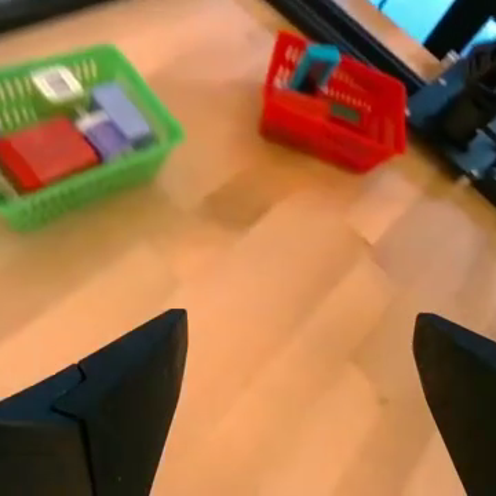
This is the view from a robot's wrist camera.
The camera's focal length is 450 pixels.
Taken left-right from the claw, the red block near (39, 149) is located 0.161 metres to the left.
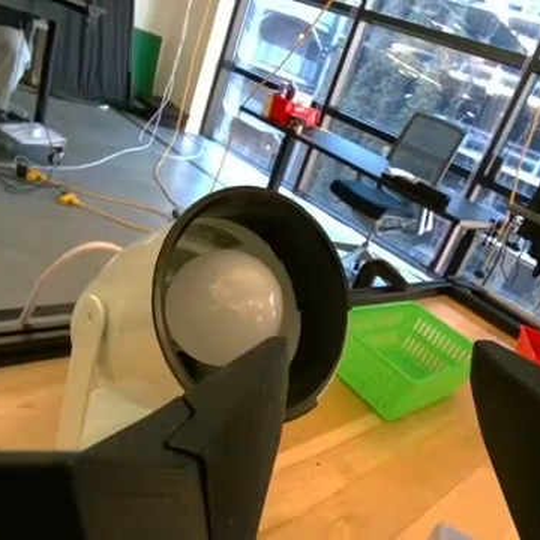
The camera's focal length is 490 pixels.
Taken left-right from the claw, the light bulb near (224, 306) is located 0.062 metres to the left.
